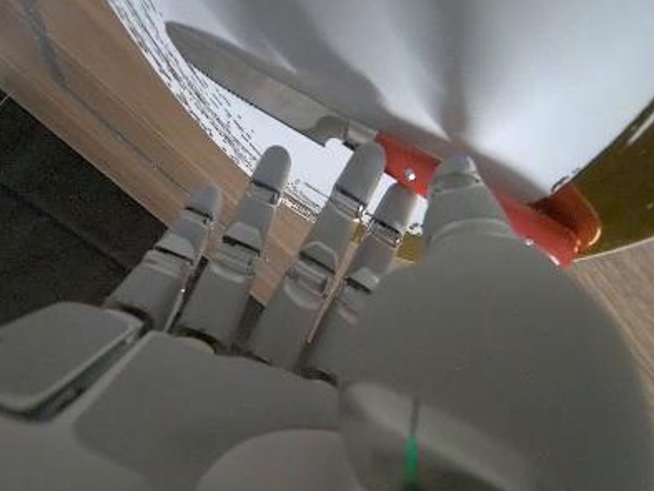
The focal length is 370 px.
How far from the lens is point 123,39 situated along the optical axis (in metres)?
0.235

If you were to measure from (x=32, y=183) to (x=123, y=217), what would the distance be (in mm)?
143

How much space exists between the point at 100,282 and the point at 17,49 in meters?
0.347

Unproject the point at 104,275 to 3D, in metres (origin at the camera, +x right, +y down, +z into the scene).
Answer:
(-0.381, 0.048, 0.603)

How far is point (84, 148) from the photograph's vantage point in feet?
1.735

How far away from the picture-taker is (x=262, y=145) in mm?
226

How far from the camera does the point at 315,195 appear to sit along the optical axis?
231 millimetres

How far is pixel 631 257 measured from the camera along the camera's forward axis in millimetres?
152

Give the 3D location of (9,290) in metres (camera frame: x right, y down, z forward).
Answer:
(-0.505, 0.066, 0.550)

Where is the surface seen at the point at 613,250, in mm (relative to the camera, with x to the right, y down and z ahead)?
(103, 2, 142)

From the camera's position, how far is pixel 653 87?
106mm

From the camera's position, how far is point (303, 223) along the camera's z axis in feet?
0.973

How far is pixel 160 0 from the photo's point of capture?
0.184m

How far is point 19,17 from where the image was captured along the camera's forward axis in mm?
300

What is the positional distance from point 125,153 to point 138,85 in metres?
0.184

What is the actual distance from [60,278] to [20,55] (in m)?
0.335

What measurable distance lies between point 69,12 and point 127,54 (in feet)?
0.159

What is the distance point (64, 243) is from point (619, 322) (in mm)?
704
